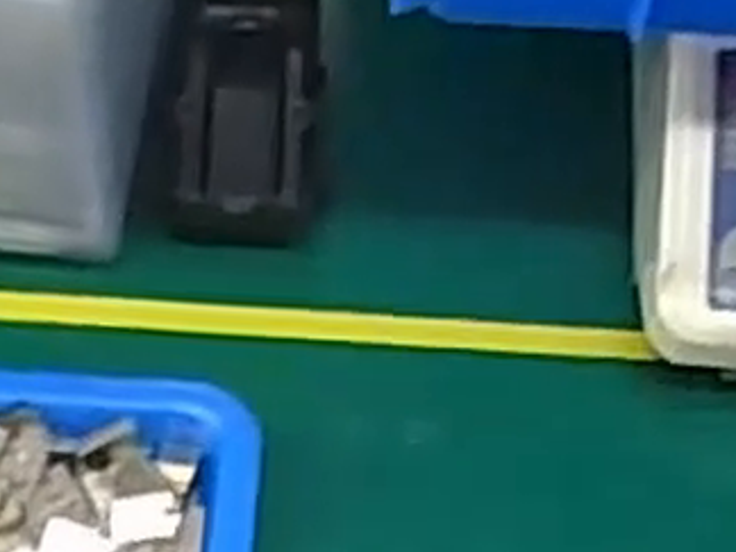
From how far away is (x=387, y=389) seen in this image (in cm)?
51.6

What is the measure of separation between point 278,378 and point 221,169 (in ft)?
0.253

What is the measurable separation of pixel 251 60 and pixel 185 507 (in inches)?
7.19

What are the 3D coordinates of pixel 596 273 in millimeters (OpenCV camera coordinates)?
(71, -1, 531)

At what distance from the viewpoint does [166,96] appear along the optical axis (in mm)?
560

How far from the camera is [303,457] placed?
19.45 inches

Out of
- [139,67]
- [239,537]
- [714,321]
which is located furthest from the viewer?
[139,67]

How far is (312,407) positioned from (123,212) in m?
0.086

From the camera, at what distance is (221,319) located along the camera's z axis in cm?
52.6

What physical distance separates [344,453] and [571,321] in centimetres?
8.5

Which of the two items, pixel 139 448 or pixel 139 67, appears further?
pixel 139 67

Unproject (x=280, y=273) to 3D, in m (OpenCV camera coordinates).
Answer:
(-0.028, -0.001, 0.537)

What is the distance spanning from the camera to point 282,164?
55.4cm

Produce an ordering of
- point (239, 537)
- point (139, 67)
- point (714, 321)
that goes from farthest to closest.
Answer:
point (139, 67) → point (714, 321) → point (239, 537)

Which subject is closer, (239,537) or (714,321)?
(239,537)

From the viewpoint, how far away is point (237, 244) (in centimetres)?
54.4

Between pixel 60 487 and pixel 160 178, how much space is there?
12.2cm

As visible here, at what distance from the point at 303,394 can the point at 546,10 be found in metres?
0.137

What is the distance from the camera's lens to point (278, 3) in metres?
0.598

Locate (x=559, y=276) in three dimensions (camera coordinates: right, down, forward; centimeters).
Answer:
(6.0, 0.0, 53.4)

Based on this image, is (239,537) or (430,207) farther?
(430,207)

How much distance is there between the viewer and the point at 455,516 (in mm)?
492

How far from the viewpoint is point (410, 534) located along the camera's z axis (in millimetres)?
482
